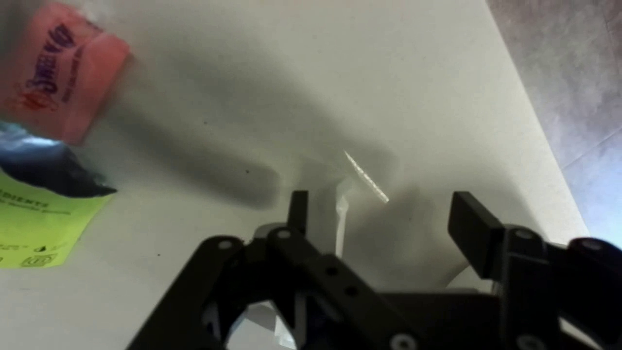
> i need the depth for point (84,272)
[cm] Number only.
17.2
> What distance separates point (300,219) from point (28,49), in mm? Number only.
103
